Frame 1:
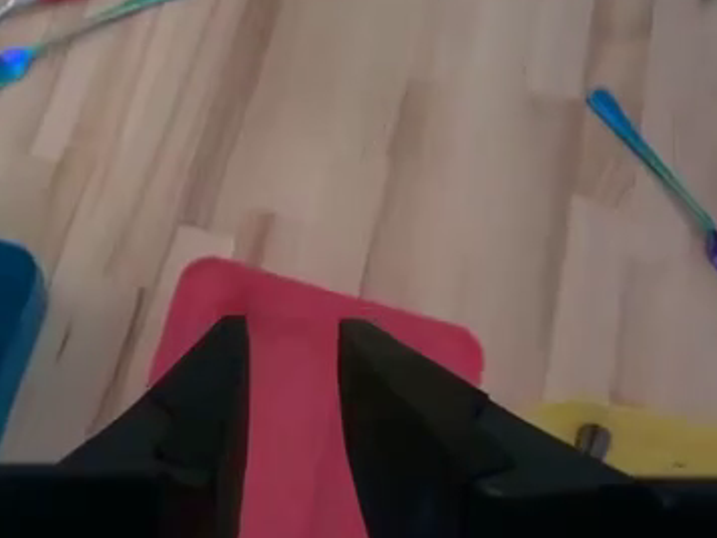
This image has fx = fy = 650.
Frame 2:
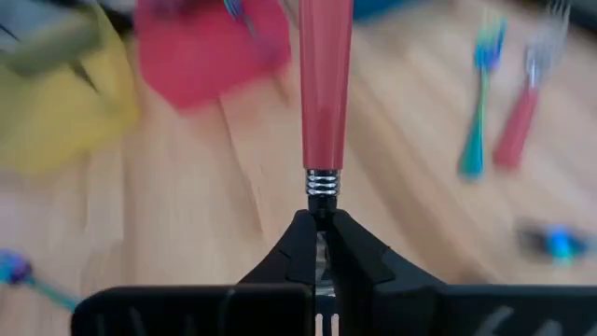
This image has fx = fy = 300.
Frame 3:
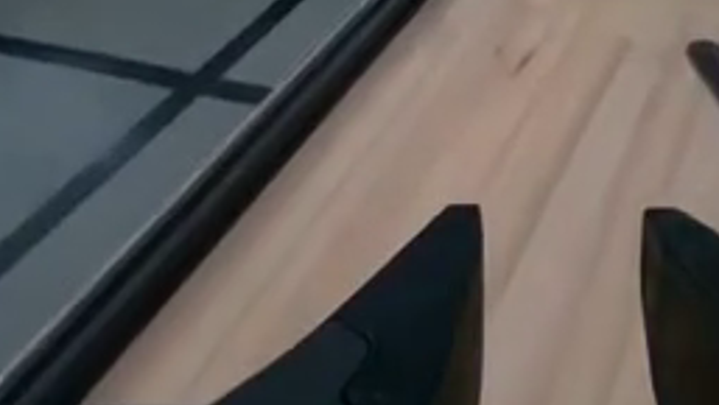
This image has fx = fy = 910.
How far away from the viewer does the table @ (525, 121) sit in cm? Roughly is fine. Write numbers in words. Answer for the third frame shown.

Forty-six centimetres

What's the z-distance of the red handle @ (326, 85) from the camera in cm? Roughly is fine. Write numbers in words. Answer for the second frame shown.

Nine centimetres

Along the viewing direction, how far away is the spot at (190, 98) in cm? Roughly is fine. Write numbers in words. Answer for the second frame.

Thirty-eight centimetres

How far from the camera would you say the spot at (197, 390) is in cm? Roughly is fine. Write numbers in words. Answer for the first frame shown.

Seven centimetres

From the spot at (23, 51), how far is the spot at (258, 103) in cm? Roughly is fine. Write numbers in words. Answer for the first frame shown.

Eighteen centimetres

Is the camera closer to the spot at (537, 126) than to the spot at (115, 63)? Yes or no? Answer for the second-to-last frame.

Yes

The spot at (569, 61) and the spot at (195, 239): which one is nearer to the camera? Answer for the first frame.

The spot at (195, 239)

